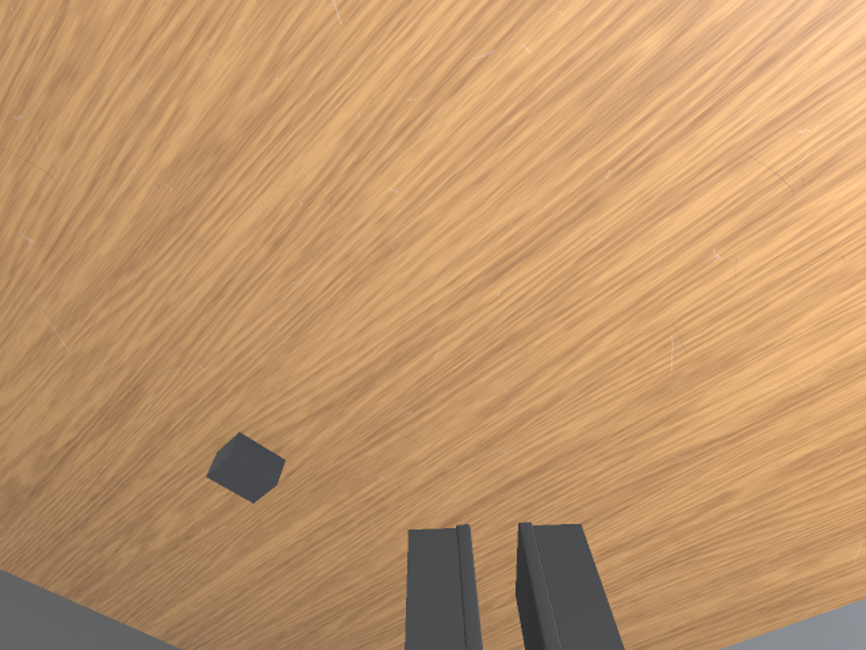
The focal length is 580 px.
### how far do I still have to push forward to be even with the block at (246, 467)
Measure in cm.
20.9cm from the fingertips.

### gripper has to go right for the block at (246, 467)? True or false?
False

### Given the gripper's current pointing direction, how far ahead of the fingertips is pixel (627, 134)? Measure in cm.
That'd be 18.1cm.

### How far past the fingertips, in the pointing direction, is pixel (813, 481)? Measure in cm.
Pixel (813, 481): 21.3cm.

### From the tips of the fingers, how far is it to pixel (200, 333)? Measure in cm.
I estimate 25.9cm.

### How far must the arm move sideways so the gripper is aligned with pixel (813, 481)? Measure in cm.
Roughly 23.5cm right.

